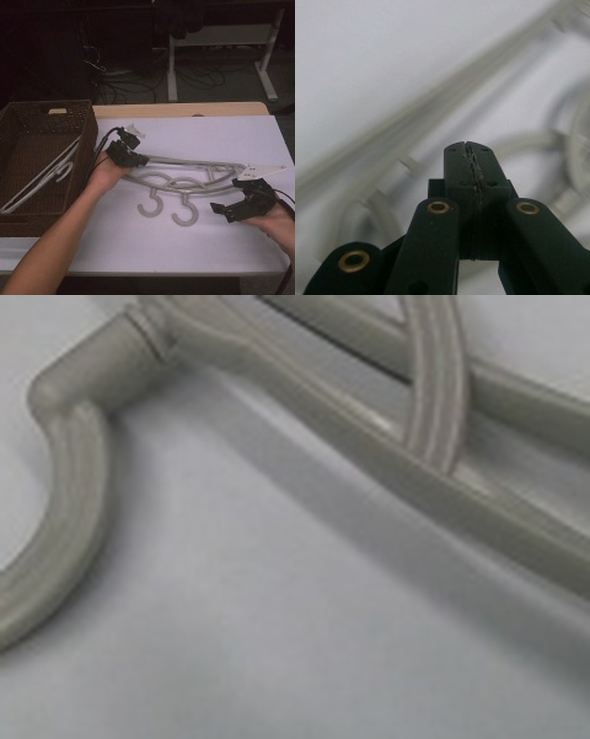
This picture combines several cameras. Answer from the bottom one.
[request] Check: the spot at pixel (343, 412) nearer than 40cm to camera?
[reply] Yes.
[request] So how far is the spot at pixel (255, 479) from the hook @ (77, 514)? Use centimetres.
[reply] About 3cm, straight-line.
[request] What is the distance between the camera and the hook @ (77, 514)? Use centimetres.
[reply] 18cm from the camera.
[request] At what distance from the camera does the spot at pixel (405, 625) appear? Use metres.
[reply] Estimated at 0.17m.
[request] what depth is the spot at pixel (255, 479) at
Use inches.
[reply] I'd say 7in.
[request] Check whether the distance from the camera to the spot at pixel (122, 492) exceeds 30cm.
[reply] No.
